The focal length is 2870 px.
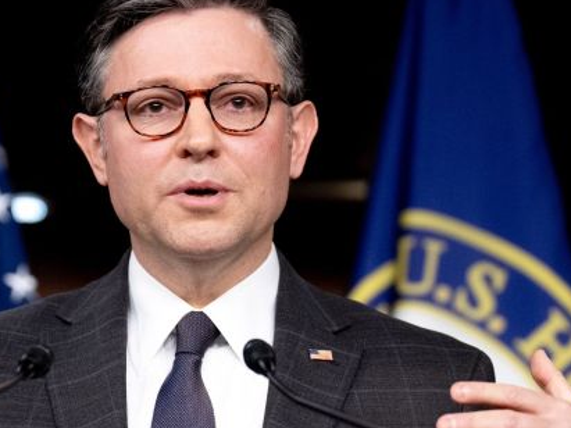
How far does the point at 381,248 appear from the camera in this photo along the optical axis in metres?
6.80

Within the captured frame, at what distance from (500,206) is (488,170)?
0.09m

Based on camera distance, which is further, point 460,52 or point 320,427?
point 460,52

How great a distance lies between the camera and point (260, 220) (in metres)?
4.21

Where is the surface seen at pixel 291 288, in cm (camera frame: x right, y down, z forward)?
(1, 11, 436)

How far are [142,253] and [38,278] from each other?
468 cm

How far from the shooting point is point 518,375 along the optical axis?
6.58 meters

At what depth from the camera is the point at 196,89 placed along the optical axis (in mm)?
4191

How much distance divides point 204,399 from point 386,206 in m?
2.88

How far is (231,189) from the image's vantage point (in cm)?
414

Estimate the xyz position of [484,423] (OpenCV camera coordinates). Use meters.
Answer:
(0.24, 0.26, 3.54)

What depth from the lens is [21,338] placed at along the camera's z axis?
424cm

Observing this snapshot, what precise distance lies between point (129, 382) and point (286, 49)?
2.14ft

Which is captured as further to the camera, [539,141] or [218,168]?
[539,141]

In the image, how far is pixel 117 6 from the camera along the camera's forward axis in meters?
4.40

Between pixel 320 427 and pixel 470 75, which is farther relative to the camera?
pixel 470 75

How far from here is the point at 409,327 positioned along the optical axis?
4.34 metres

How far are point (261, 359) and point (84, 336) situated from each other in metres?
0.73

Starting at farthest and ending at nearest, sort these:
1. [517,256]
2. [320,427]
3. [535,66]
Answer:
[535,66], [517,256], [320,427]

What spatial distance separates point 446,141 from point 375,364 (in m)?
2.69

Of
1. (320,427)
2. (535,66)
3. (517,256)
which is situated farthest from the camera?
(535,66)

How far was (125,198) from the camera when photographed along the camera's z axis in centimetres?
423

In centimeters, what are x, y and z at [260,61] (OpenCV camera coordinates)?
(-4, -23, 436)
